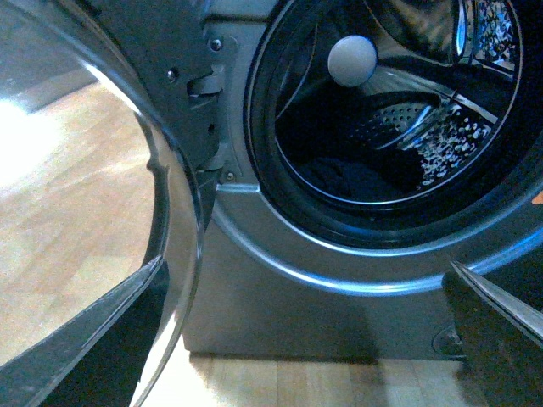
What is the lateral distance, with direction, from the gripper tips to the washing machine at pixel (310, 194)? [m] Round it. Positive means right.
+0.05

How far ahead of the fingertips is the washing machine at pixel (310, 194), measured along the gripper's pointing direction? [m] Round it.
0.35

